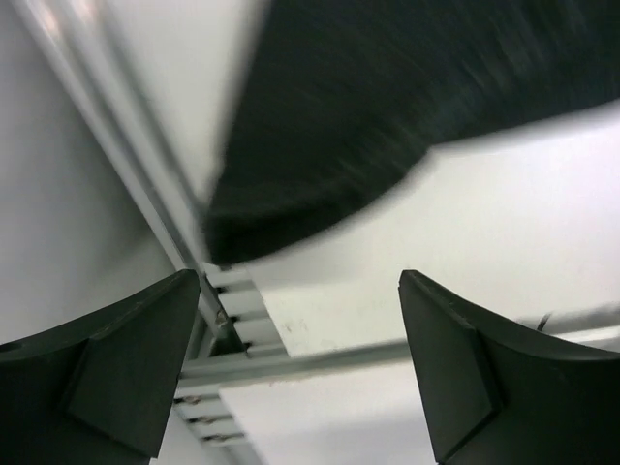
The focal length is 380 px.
The metal rail at (x=318, y=362) is the target; the vertical direction the blurred leg hem at (x=387, y=107) needs to travel in the image is down.
toward the metal rail at (x=318, y=362), the camera-relative depth direction for the blurred leg hem at (x=387, y=107): farther
In the image, the sideways direction away from the metal rail at (x=318, y=362) for the gripper is left.
On the horizontal axis of the image, the blurred leg hem at (x=387, y=107) is positioned relative to the gripper on the right.
